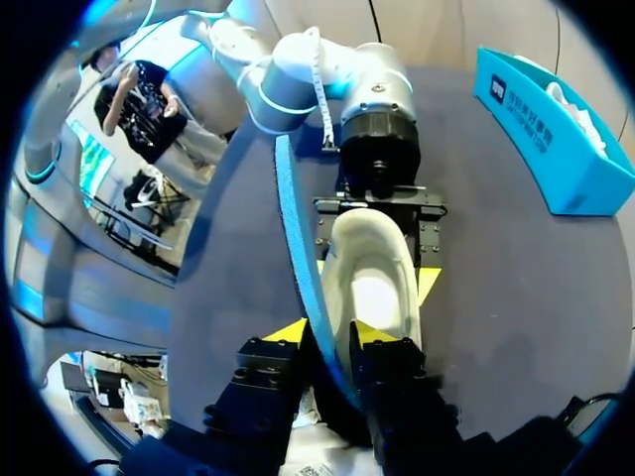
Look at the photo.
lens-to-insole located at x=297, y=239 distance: 86 mm
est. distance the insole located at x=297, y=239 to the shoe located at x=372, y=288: 82 mm
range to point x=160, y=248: 1642 mm
